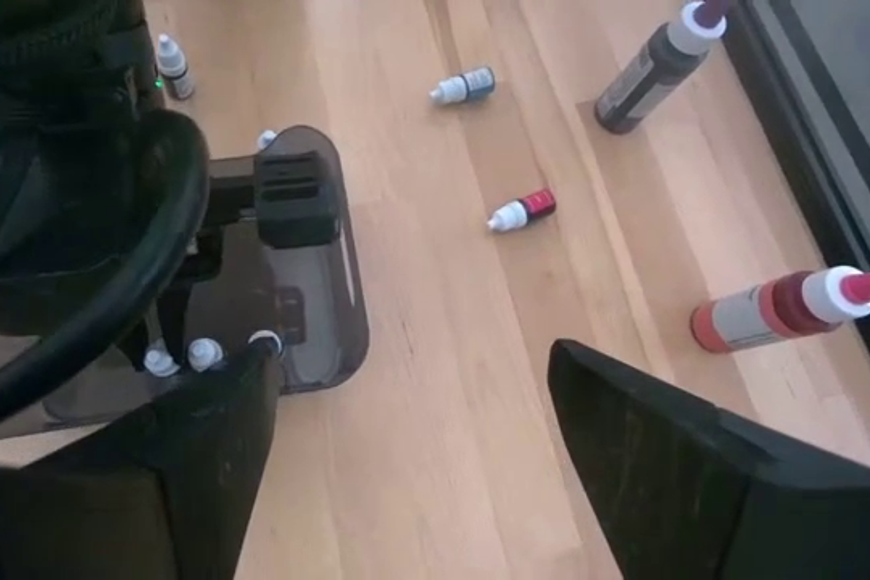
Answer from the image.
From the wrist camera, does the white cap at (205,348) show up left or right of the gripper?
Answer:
left
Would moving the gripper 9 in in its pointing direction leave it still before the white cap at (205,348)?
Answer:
no
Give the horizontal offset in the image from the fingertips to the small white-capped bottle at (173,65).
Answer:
left 13.5 cm
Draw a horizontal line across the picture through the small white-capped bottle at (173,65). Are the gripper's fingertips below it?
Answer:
yes
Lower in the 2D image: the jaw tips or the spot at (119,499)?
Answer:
the spot at (119,499)
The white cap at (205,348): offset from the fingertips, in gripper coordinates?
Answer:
left 9.7 cm, down 7.4 cm, forward 15.9 cm
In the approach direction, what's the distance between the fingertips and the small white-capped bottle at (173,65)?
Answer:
27.0 cm
